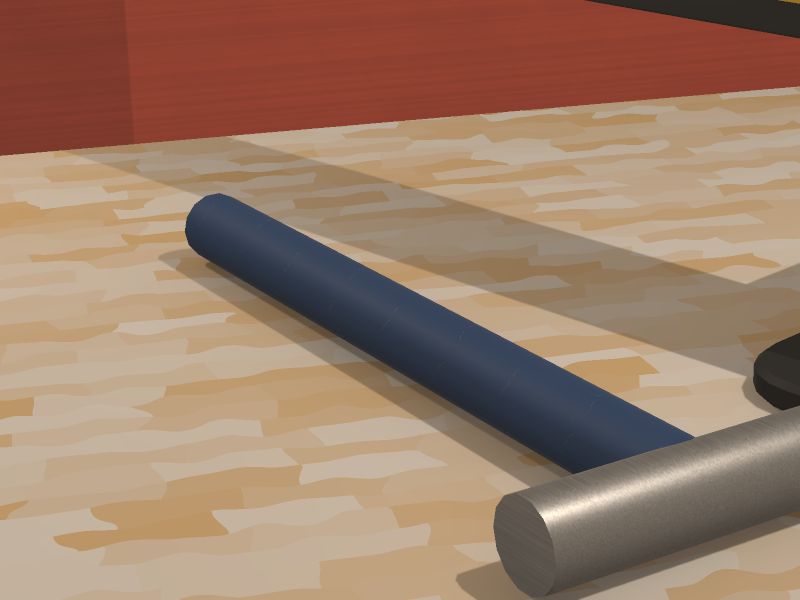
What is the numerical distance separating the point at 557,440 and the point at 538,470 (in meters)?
0.02

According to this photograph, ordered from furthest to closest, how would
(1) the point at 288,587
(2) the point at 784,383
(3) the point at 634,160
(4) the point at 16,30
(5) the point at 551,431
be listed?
(4) the point at 16,30, (3) the point at 634,160, (2) the point at 784,383, (5) the point at 551,431, (1) the point at 288,587

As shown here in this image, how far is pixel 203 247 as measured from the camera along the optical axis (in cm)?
72.0

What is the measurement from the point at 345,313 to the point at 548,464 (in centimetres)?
10.4

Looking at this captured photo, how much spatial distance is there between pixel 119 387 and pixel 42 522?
0.312ft

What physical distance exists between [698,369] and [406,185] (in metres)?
0.23

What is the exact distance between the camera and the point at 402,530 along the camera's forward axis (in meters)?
0.53

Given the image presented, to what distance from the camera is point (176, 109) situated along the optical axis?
95.6 cm

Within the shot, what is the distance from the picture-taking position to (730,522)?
50.7cm

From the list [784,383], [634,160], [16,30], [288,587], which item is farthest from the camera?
[16,30]

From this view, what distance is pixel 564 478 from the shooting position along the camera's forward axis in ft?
1.62

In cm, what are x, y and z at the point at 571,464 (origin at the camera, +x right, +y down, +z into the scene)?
(4.7, 4.5, 54.1)

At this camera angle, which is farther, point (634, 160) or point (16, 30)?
point (16, 30)

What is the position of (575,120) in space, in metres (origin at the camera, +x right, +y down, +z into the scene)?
(0.082, -0.084, 0.917)

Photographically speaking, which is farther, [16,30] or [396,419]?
[16,30]

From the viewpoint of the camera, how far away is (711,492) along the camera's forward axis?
500 millimetres

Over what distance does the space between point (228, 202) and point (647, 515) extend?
278 millimetres

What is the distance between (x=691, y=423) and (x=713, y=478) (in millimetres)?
87

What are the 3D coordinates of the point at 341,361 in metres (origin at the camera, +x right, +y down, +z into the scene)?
(-0.019, 0.020, 0.641)

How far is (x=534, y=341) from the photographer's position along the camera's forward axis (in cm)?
65.4

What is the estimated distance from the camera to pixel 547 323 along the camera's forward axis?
0.67 meters

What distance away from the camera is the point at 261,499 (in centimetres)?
54.6
